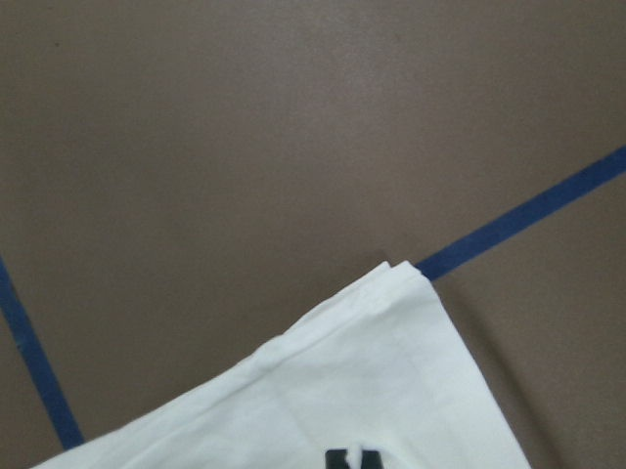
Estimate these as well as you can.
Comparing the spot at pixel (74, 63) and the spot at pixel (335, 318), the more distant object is the spot at pixel (74, 63).
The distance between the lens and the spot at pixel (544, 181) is 0.19 meters.
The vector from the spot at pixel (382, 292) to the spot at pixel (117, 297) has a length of 0.12 meters.
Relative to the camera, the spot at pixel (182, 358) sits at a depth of 0.20 meters.
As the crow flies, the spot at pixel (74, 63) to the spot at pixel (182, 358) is 0.15 meters.
